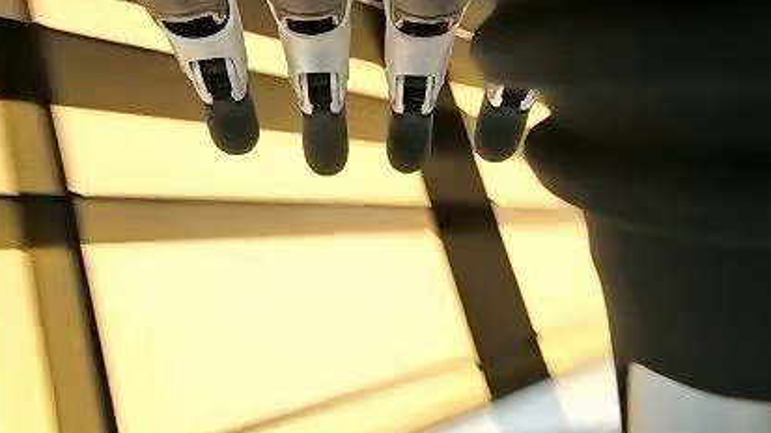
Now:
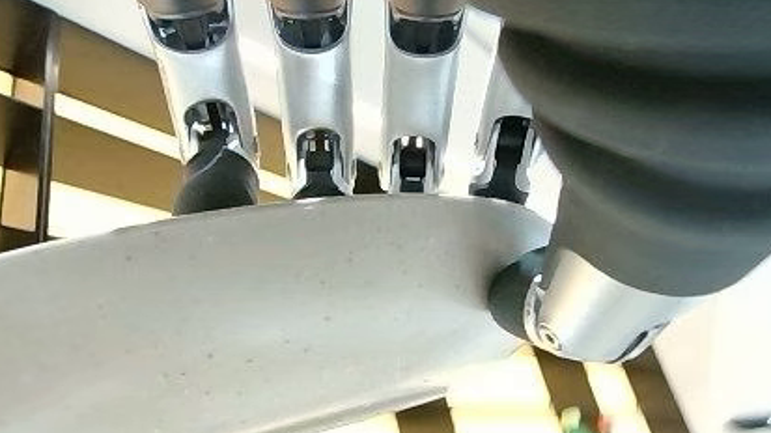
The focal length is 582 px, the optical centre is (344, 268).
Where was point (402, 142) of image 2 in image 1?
moved
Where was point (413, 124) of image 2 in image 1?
moved
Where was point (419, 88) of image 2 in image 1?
moved
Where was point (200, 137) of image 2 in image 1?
moved
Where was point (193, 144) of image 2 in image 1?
moved
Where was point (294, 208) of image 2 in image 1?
moved
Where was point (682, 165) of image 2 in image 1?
on the gripper
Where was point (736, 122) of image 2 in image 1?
on the gripper
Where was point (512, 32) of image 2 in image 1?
on the gripper
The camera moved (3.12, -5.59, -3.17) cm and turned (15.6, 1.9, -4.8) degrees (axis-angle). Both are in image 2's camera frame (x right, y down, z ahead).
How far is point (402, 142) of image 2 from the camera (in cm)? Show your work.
Same point in image 1: it moved, so can't triangulate
Depth ~ 16.1 cm
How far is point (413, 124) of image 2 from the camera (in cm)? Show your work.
Same point in image 1: it moved, so can't triangulate
Depth ~ 15.6 cm
